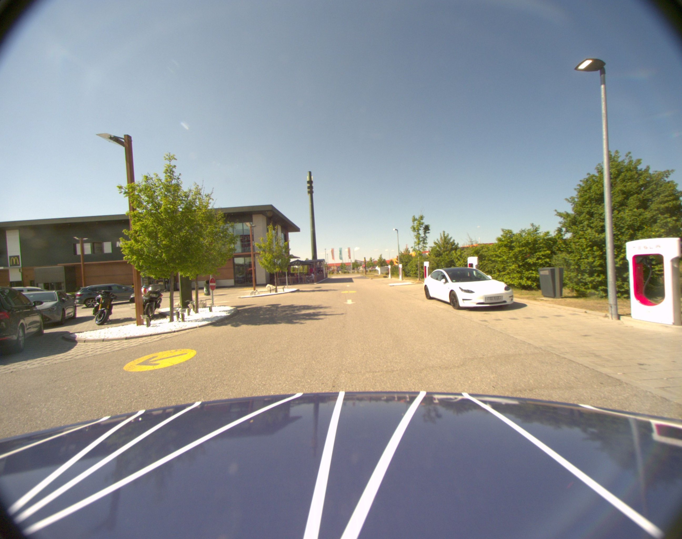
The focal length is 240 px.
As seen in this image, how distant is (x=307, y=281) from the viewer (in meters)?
29.8

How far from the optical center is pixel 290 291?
64.7 feet

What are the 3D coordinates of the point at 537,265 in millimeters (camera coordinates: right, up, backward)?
(8908, 307, -10913)

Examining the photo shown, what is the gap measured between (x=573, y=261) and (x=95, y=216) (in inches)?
1641

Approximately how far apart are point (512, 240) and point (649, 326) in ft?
27.2

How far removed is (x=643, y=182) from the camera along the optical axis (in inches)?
371

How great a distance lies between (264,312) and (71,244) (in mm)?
36055

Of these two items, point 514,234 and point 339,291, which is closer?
point 514,234

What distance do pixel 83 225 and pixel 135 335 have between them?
3444 cm

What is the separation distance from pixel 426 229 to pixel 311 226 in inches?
1065

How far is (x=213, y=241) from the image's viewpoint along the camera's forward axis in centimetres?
911

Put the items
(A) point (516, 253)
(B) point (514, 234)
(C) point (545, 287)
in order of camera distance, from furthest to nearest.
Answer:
(B) point (514, 234) > (A) point (516, 253) > (C) point (545, 287)

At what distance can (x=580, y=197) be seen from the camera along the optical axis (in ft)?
34.4

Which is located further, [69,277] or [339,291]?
[69,277]

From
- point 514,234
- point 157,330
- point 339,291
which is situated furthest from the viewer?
point 339,291

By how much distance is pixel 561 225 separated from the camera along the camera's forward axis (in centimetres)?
1156

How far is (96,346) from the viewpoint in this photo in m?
5.97

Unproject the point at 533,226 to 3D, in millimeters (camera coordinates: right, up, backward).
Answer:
(9497, 2277, -11908)

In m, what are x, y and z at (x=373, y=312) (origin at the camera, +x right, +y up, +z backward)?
(1.18, -1.52, -9.04)

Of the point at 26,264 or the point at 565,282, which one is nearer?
the point at 565,282

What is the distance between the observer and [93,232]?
29.3 meters

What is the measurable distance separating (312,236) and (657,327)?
138 ft

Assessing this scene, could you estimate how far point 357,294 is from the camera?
15.0 meters
